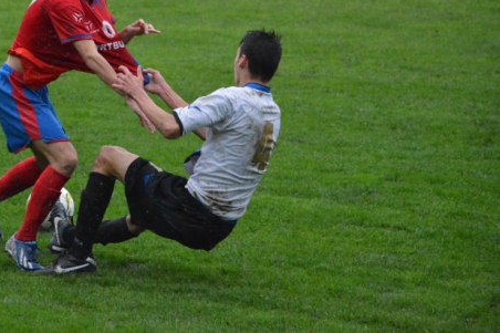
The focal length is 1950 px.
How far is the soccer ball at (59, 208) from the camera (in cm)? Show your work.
Edge pixels: (66, 188), (41, 230)
Real span ≈ 31.1 cm
Span in pixels = √((66 - 41)² + (230 - 188)²) = 49 px
Depth = focal length × real span / span in pixels = 1950 × 31.1 / 49 = 1237.7 cm
